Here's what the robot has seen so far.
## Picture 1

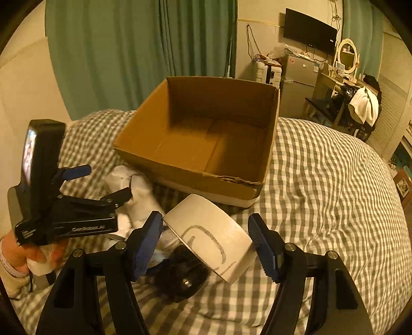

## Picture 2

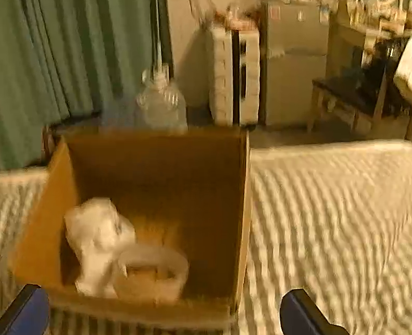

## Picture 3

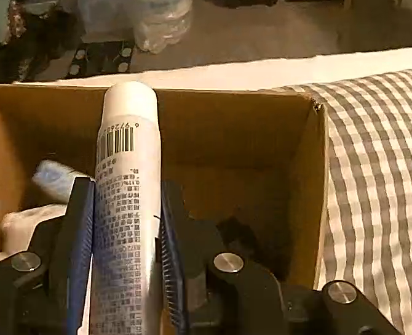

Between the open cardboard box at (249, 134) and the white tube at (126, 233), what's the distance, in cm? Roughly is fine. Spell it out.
Sixteen centimetres
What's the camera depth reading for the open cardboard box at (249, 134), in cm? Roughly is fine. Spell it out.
Twenty-five centimetres
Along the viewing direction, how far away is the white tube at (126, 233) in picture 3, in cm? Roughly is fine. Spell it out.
Ten centimetres
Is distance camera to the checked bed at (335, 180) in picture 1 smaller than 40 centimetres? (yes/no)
Yes
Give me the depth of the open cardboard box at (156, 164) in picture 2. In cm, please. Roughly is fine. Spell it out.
Thirty-nine centimetres
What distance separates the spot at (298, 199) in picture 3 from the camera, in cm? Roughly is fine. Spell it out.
Twenty-four centimetres
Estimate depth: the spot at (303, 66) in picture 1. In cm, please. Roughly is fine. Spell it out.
One hundred seventeen centimetres
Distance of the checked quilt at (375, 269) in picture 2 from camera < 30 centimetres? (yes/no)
No
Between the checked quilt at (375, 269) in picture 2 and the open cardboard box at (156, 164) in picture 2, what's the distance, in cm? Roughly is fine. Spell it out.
Thirty-one centimetres
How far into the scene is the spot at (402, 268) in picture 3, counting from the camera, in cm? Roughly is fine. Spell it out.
Twenty-eight centimetres
